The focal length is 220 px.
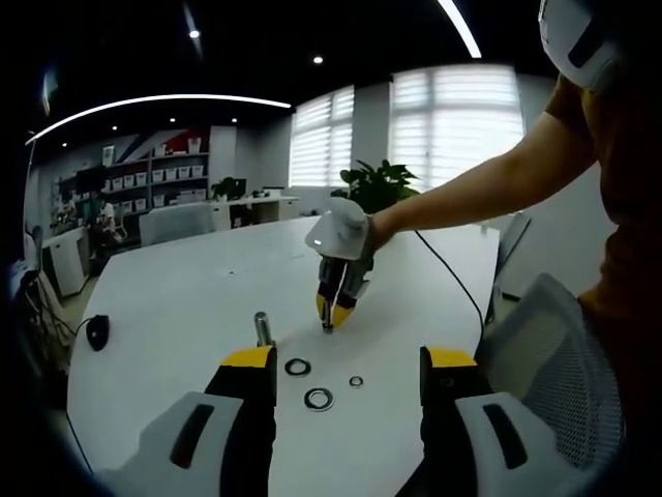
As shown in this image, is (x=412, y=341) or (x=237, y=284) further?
(x=237, y=284)

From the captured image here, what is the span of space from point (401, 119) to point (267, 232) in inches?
96.69

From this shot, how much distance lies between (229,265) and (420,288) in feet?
1.824

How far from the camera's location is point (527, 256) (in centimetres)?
169.4

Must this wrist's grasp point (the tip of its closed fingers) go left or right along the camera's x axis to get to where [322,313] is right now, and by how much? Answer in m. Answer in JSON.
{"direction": "left", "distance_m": 0.034}

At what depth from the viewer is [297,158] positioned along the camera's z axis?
408.4 cm

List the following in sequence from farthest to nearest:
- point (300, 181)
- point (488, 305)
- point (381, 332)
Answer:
point (300, 181), point (488, 305), point (381, 332)

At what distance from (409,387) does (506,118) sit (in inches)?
106.42

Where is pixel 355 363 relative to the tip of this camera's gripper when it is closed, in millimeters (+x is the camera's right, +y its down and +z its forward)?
(18, 98, 170)

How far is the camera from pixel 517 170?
214 millimetres

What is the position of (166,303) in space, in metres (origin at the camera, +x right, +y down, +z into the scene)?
(-0.394, 0.111, 0.370)

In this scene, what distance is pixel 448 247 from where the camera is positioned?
0.908m

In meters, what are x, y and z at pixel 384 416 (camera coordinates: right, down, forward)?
(0.051, 0.187, 0.199)

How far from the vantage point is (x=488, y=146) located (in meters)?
1.777

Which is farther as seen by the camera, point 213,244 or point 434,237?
point 434,237

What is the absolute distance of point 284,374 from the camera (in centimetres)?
25.9

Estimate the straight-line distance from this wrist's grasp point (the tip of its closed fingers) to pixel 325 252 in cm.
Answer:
16.7

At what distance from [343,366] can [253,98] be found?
14.930 ft

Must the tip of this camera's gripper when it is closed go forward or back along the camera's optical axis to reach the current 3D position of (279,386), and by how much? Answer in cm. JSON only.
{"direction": "forward", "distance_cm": 12.1}

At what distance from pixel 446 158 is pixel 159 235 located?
9.086 feet

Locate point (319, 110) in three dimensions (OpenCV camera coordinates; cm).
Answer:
(-39.6, -268.2, 342.7)

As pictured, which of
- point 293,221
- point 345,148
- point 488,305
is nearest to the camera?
point 488,305

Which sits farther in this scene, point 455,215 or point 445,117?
point 445,117

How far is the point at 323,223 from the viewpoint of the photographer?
27.8 centimetres

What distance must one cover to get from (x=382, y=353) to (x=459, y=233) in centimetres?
123.4

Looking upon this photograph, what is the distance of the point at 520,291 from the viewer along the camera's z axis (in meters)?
1.805

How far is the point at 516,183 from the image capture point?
0.220 m
